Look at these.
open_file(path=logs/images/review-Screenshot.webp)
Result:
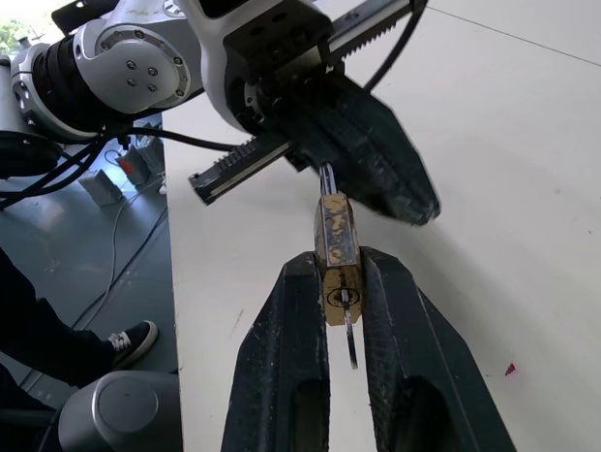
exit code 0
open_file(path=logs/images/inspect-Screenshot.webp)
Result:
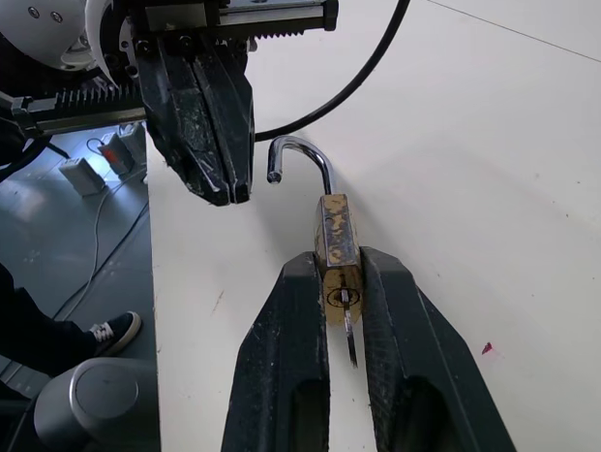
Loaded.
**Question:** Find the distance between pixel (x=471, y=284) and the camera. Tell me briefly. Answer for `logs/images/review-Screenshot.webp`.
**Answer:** 22 centimeters, roughly.

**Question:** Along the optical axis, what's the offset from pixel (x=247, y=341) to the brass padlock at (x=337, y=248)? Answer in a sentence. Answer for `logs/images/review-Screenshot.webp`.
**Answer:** The brass padlock at (x=337, y=248) is 2 centimeters farther back.

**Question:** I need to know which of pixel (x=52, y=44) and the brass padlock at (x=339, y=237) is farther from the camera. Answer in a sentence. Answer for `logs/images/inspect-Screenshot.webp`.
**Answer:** Pixel (x=52, y=44) is further away.

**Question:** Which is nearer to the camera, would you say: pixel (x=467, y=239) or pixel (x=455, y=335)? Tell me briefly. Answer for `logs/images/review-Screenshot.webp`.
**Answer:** Looks like pixel (x=455, y=335).

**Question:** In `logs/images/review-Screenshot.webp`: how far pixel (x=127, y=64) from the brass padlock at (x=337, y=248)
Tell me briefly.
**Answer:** Straight line: 18 centimeters.

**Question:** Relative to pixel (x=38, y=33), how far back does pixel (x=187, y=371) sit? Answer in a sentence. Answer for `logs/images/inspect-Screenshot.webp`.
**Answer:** My estimate is 5 centimeters.

